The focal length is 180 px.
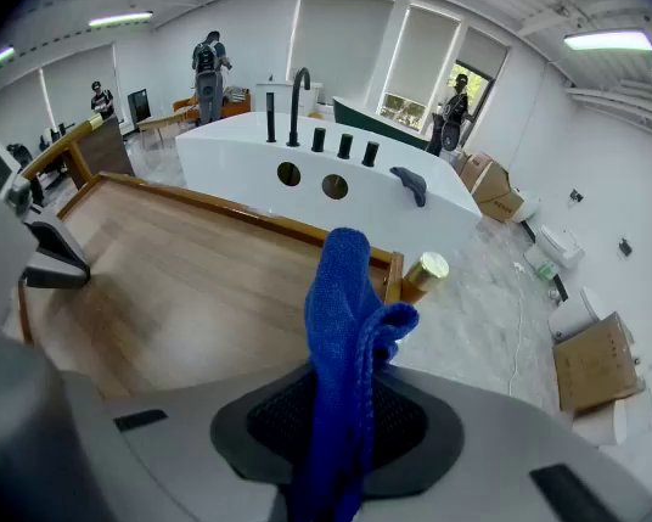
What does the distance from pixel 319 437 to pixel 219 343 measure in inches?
3.68

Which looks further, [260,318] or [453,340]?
[453,340]

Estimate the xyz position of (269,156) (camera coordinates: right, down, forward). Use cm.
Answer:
(-23.4, -42.9, 69.8)

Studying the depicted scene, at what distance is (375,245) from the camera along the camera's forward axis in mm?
849

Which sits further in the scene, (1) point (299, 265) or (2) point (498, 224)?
(2) point (498, 224)

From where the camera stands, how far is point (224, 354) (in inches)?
4.56

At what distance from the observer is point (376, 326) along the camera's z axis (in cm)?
8.6

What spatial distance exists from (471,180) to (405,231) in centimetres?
228.5

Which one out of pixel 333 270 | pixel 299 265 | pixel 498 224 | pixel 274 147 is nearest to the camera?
pixel 333 270

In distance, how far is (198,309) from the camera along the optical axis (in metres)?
0.133

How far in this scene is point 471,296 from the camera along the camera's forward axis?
3.449 ft

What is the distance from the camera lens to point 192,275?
15.1 cm

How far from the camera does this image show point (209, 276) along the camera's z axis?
0.152m

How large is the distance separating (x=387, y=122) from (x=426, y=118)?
57.35 inches

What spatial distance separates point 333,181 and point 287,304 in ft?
2.188

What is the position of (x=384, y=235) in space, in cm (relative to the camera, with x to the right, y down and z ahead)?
(26.1, -11.5, 79.5)

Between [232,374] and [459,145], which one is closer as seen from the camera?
[232,374]

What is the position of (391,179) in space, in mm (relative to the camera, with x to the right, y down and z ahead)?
(231, -298, 619)

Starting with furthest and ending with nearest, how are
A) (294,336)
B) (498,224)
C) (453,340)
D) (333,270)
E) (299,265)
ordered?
(498,224)
(453,340)
(299,265)
(294,336)
(333,270)

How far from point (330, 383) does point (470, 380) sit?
1110 mm

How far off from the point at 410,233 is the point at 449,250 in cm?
20.3

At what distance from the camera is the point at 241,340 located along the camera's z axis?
12.4 centimetres

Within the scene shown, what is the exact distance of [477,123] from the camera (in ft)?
7.112
